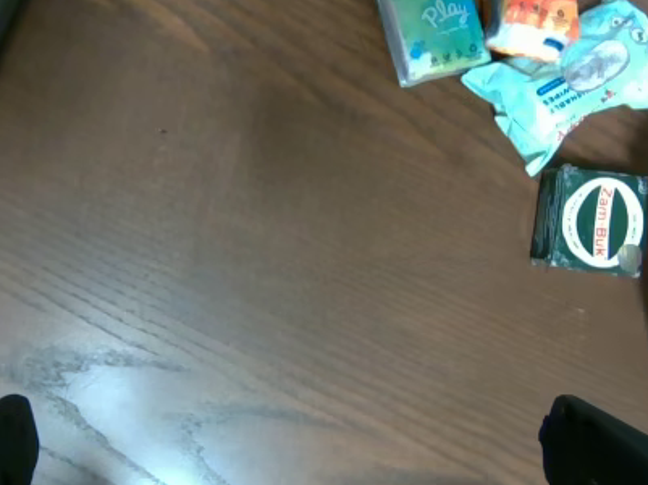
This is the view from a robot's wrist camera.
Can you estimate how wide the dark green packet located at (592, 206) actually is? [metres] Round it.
About 0.06 m
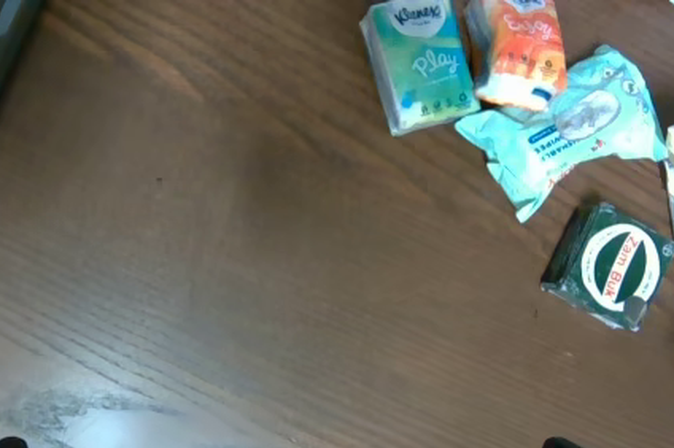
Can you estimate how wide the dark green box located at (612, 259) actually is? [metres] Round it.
About 0.07 m
